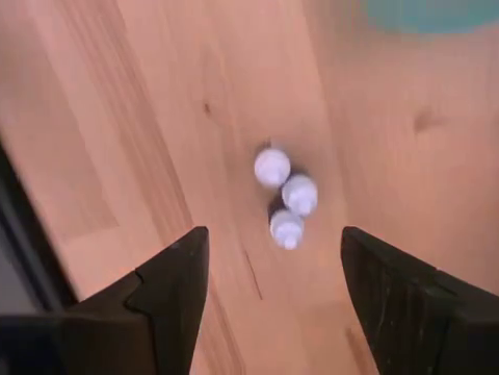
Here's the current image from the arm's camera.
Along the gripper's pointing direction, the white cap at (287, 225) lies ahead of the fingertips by 5.6 cm.
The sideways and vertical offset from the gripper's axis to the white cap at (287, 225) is 0.8 cm to the right and 2.1 cm down.
